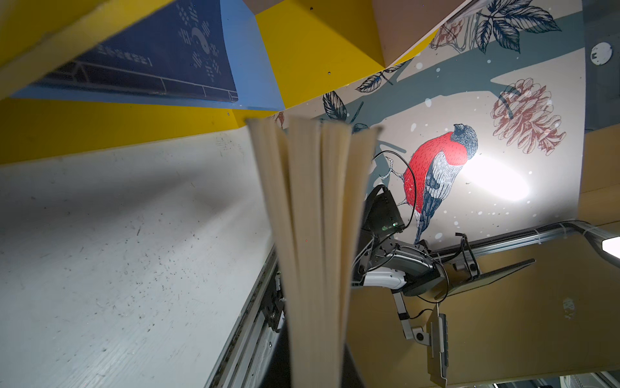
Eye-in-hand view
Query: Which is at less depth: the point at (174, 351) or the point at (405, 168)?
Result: The point at (174, 351) is nearer the lens.
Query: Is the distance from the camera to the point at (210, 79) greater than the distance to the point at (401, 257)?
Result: no
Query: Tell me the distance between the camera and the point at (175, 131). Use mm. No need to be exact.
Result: 344mm from the camera.
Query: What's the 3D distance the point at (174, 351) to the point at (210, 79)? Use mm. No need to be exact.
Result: That's roughly 290mm.
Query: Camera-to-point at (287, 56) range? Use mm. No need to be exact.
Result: The camera is 512mm from the point at (287, 56).
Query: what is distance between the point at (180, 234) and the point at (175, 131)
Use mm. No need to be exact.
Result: About 151mm, straight-line.
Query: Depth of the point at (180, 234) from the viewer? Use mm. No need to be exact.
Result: I'd estimate 311mm.
